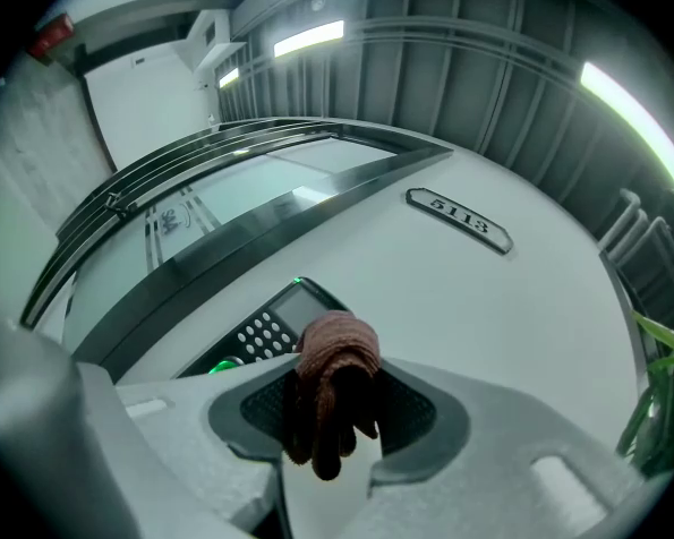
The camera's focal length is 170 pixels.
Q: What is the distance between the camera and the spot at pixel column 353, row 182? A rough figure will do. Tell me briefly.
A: 13 inches from the camera.
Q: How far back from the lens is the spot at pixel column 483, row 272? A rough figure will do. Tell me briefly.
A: Roughly 9 inches from the viewpoint.
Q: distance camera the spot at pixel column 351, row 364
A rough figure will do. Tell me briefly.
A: Maybe 3 inches.
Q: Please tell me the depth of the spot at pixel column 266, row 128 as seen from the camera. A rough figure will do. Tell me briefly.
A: I'd say 56 inches.
